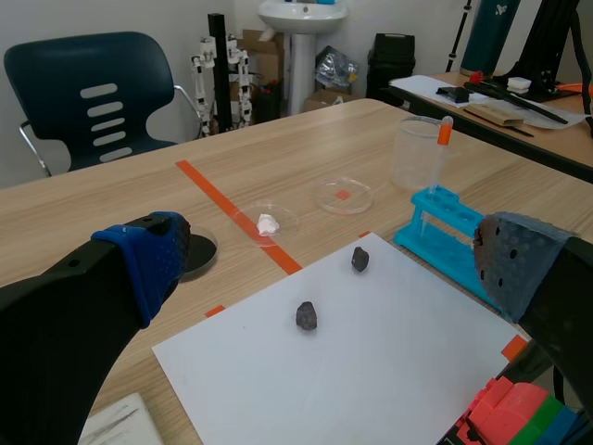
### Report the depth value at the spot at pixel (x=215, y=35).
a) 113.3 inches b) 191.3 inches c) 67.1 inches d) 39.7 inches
c)

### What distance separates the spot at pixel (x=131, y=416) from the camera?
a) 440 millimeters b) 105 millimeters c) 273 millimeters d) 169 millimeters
c)

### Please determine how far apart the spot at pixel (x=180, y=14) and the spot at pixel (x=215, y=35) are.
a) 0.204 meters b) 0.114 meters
a)

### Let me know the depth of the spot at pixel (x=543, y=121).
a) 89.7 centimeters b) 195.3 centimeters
a)

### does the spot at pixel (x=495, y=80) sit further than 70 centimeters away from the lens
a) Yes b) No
a)

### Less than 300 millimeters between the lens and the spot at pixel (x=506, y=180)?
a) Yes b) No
b)

